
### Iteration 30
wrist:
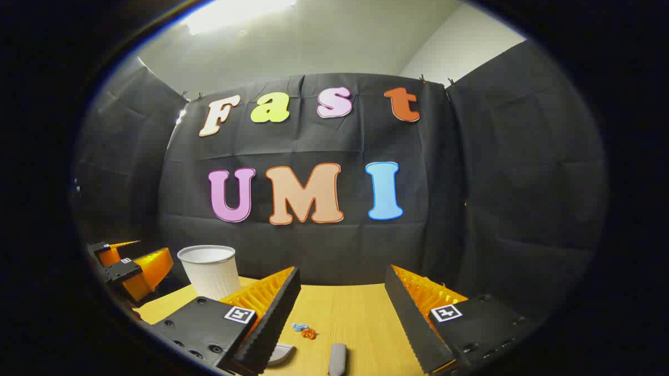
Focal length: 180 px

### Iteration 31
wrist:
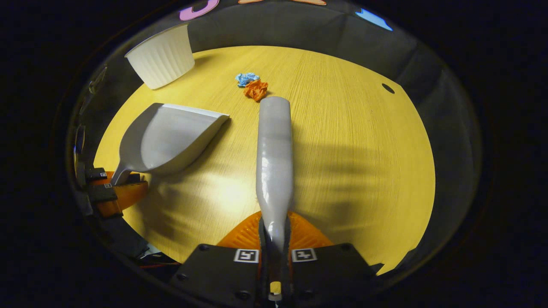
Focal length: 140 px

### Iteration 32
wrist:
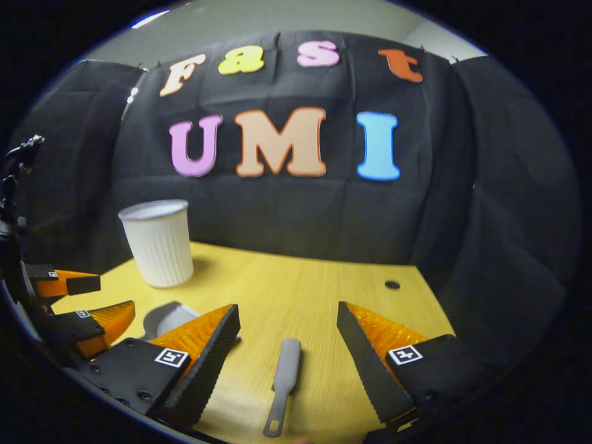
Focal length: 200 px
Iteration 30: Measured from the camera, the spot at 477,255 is 55.2 centimetres away.
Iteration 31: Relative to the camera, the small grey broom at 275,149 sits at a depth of 11.9 centimetres.
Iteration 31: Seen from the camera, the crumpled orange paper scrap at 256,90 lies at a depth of 19.4 centimetres.
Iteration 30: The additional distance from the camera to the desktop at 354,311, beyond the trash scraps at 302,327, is 10.4 centimetres.
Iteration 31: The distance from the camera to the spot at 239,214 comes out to 15.6 centimetres.
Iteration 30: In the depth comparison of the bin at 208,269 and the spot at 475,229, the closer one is the bin at 208,269.
